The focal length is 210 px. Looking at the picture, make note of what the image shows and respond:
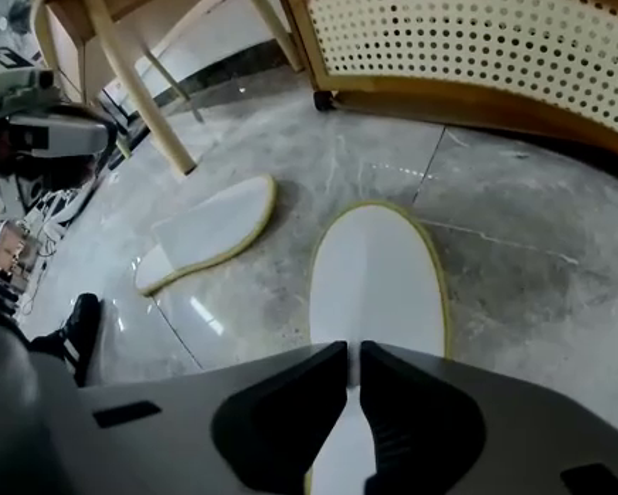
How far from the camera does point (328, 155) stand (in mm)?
265

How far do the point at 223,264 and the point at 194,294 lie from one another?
0.165 ft

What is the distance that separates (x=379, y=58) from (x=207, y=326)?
34.9cm

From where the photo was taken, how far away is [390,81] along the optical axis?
7.96 inches

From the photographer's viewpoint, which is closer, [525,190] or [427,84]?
[525,190]

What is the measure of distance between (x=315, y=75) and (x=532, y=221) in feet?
1.072

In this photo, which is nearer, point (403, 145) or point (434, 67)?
point (434, 67)

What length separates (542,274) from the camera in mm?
106

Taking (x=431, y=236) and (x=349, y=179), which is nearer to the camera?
(x=431, y=236)

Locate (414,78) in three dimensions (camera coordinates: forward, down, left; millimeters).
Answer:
(180, -190, -108)

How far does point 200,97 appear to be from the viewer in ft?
2.785

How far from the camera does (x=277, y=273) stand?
211 millimetres

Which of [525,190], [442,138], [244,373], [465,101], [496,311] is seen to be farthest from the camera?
[442,138]

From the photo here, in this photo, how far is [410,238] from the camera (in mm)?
153

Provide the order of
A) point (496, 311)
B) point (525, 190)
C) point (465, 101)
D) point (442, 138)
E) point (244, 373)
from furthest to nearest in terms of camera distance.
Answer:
point (442, 138) → point (465, 101) → point (525, 190) → point (496, 311) → point (244, 373)

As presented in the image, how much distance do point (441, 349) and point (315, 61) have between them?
0.357 meters

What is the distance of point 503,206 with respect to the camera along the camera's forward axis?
5.63 inches

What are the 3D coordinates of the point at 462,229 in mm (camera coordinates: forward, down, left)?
(153, -16, -130)

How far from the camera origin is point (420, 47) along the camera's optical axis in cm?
14.8

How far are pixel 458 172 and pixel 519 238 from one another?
0.092m

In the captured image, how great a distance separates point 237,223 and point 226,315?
111mm

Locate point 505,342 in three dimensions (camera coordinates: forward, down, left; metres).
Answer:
(0.104, 0.070, -0.133)

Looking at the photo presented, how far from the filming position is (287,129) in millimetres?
340
